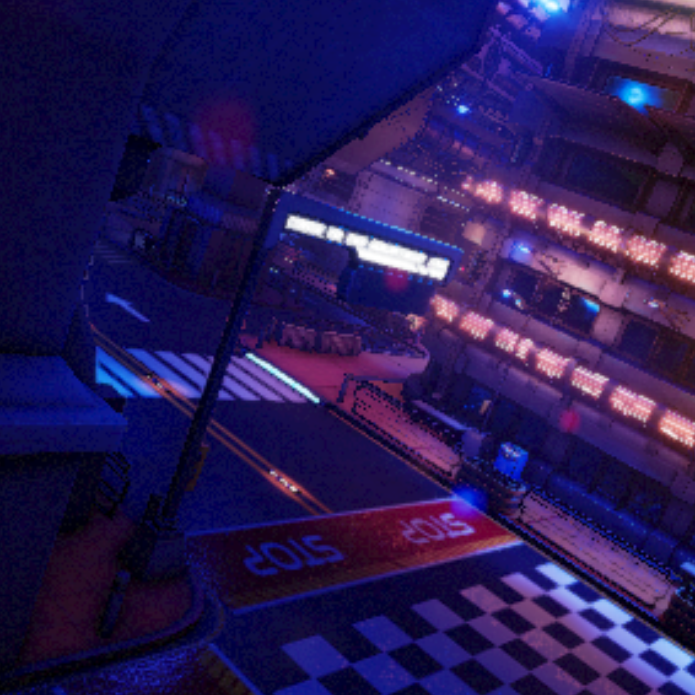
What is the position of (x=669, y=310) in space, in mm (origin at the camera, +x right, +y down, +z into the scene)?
(10006, -1136, 22956)

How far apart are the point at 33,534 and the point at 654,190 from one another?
71.0ft

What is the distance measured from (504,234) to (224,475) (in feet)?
46.1

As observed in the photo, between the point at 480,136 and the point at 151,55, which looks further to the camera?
the point at 480,136

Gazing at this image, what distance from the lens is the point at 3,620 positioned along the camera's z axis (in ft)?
37.5

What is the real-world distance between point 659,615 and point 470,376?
1198 cm

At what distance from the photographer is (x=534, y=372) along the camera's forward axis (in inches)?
1086

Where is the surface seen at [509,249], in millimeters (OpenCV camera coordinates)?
(6121, -3618, 28521)

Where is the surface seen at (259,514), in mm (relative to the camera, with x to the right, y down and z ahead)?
(-1887, 3915, 18995)

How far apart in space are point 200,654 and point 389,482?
10.7m

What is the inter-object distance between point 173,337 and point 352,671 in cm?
1843

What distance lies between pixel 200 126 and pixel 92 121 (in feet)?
13.3

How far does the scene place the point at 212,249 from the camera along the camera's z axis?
3968 centimetres

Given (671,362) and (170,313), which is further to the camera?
(170,313)

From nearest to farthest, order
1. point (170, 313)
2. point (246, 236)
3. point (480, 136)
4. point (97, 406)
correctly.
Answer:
point (97, 406)
point (170, 313)
point (246, 236)
point (480, 136)

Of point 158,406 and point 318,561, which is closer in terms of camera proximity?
point 318,561

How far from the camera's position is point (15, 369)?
10422mm

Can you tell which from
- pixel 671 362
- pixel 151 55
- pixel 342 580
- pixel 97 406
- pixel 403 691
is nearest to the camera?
pixel 151 55

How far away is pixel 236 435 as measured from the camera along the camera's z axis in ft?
76.3

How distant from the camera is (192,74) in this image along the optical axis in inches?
494

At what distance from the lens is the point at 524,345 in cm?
2695

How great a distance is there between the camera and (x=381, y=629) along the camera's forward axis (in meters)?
15.8

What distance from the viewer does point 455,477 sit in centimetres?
2472
